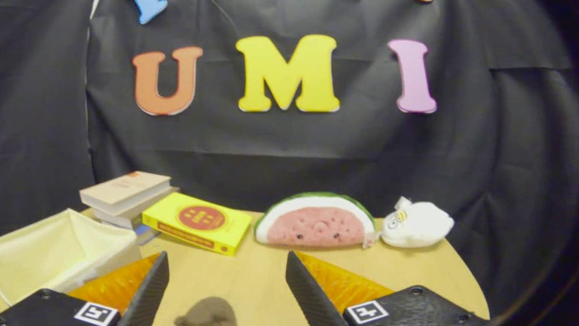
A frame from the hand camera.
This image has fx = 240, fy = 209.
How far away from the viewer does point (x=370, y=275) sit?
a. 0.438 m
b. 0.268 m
a
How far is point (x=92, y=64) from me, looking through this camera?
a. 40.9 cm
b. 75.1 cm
b
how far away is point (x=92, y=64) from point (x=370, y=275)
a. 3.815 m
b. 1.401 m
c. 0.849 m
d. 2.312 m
b
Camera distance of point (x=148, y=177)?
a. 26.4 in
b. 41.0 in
a
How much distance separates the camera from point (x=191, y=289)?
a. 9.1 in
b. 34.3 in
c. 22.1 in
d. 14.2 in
d
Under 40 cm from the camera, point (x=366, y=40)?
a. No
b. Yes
a
